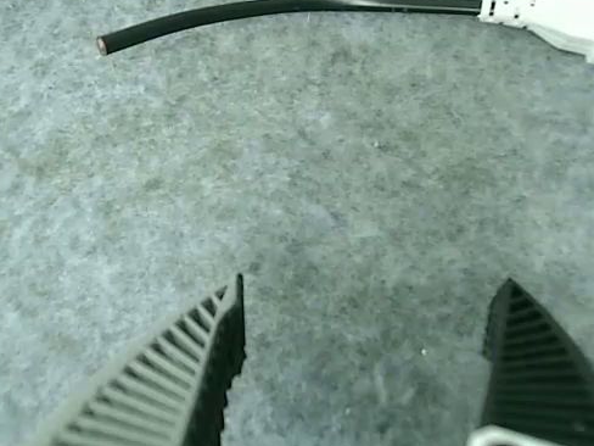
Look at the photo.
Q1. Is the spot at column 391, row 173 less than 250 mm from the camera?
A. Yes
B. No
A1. A

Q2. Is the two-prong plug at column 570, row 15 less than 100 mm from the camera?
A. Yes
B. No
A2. B

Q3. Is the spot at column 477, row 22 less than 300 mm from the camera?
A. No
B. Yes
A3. B

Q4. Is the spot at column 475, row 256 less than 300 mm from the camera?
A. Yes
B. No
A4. A

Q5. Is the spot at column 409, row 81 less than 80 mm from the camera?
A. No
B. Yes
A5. A

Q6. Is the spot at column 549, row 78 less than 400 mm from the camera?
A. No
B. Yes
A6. B

